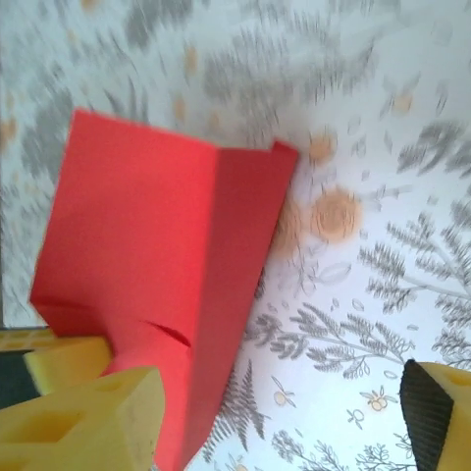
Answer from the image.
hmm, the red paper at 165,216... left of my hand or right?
Left!
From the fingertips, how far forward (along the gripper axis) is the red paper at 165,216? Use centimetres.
Still 9.5 centimeters.
